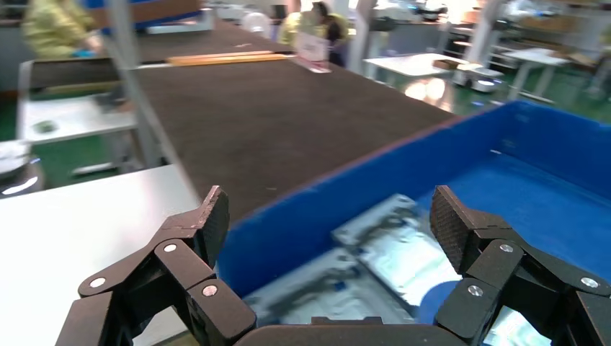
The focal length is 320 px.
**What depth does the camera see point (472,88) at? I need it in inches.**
143.4 inches, roughly.

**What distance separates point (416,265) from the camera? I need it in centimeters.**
Around 33.9 centimeters.

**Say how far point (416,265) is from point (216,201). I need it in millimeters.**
About 271 millimeters, straight-line.

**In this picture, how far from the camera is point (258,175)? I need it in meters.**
About 0.512 meters.

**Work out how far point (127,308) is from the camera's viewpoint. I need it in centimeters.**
I'd say 9.0 centimeters.

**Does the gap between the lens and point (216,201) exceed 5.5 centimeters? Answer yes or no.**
Yes

